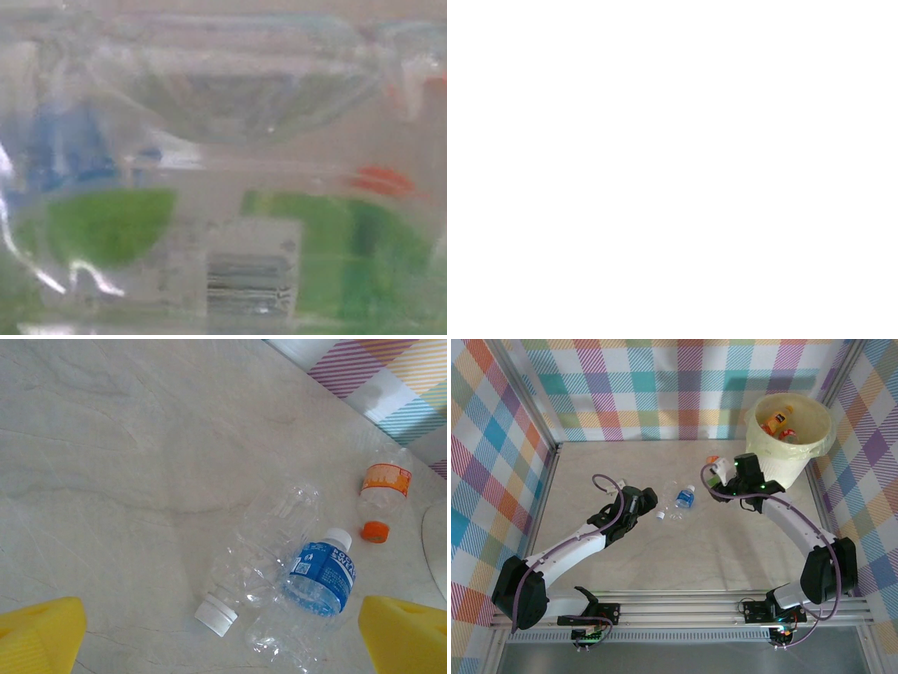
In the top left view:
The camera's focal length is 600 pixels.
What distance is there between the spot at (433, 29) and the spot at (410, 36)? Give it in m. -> 0.016 m.
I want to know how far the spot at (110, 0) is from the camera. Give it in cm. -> 34.4 cm.
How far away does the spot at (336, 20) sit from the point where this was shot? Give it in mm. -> 360 mm.
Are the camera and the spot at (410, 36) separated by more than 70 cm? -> No.
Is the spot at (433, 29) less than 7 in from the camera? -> No.
